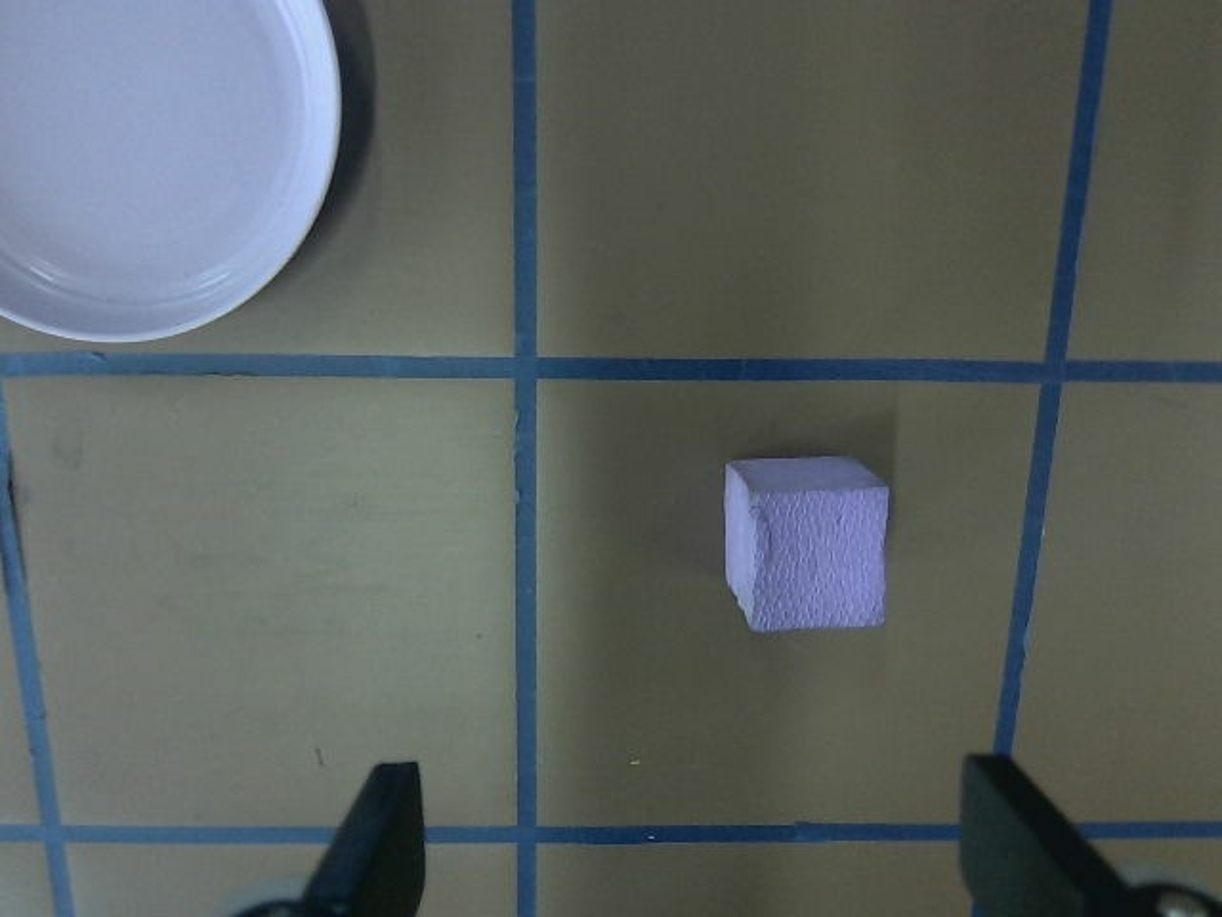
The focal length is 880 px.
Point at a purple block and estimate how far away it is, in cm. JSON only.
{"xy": [804, 516], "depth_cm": 35.0}
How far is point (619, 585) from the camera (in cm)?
41.9
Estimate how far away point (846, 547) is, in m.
0.353
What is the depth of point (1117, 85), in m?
0.372
